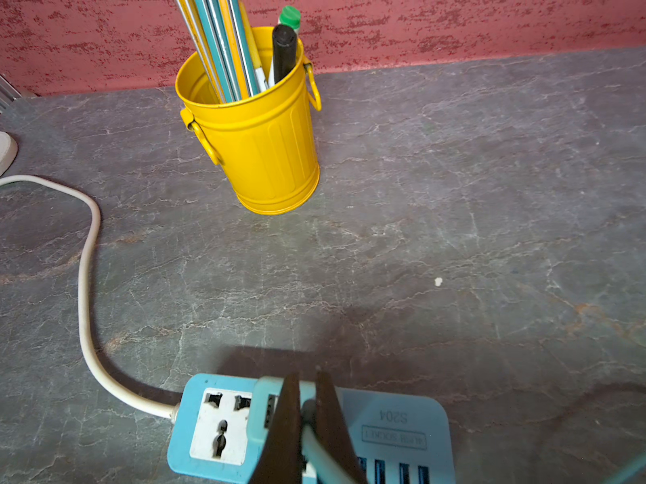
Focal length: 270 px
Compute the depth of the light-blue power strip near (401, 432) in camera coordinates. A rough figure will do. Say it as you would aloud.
six inches
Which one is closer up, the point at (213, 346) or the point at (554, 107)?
the point at (213, 346)
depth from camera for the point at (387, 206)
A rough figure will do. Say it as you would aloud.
ten inches
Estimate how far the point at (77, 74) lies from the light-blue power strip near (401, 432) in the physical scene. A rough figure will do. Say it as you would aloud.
twenty-five inches
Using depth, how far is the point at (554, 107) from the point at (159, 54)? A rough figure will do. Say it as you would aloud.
twenty inches
